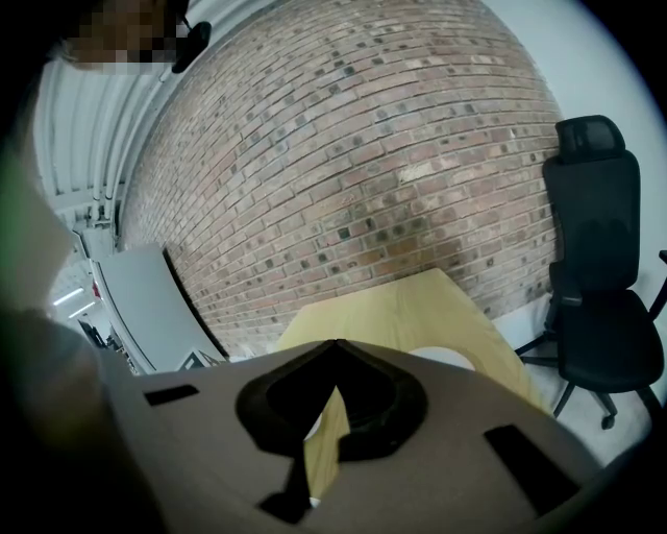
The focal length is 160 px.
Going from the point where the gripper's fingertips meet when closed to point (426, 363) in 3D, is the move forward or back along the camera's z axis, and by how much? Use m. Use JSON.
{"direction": "back", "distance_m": 0.039}

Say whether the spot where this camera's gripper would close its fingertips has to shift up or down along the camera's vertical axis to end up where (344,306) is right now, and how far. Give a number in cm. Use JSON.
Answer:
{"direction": "down", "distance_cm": 11.3}

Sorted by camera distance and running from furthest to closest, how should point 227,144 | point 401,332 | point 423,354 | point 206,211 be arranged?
point 206,211
point 227,144
point 401,332
point 423,354

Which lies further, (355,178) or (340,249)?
(340,249)

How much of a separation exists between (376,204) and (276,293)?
24.20 inches

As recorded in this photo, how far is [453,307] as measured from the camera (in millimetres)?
324

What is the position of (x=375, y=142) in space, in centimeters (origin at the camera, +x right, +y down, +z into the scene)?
(14.1, -41.2, 45.3)

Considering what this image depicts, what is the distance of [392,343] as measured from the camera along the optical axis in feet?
1.045

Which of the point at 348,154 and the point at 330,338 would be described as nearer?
the point at 330,338

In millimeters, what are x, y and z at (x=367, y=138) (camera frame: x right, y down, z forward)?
(113, -428, 453)

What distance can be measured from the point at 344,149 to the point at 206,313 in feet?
4.662

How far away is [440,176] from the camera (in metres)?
0.443

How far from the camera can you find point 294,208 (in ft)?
1.946

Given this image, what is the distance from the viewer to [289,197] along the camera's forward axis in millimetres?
582

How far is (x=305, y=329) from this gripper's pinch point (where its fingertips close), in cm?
46.8

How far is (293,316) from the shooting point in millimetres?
780

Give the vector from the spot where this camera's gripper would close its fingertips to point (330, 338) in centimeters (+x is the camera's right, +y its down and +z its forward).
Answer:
(-0.4, 16.8, 31.9)

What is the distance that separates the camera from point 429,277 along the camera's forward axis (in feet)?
1.623

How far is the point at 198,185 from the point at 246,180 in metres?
0.379

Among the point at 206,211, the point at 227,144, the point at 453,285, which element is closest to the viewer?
the point at 453,285

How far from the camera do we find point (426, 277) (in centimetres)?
50.4

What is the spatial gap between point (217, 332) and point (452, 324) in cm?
152.4

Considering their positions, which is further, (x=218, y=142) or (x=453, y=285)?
(x=218, y=142)

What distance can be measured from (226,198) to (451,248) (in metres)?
1.010

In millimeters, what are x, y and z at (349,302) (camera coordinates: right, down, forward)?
(57, 156, 583)

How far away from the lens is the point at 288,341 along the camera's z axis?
0.489 meters

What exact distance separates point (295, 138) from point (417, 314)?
72.2 cm
